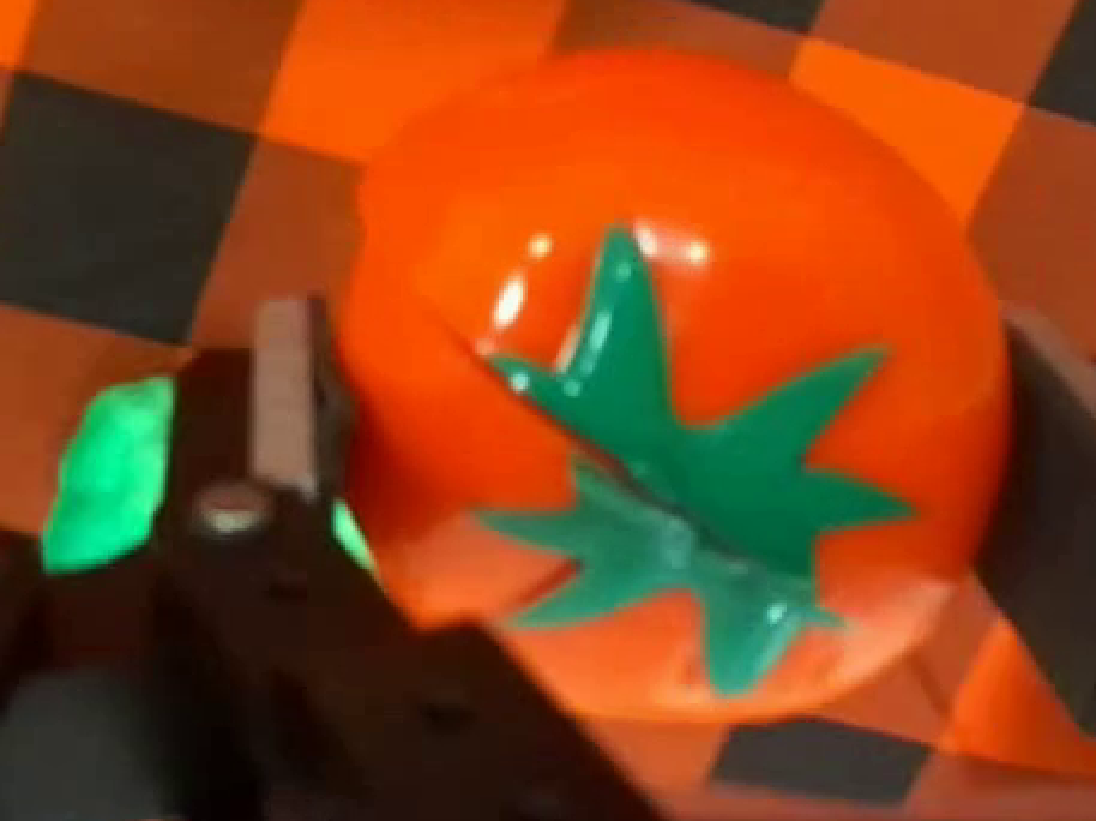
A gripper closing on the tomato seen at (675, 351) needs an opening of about 2.2 in.
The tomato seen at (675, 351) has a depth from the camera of 5.6 in.
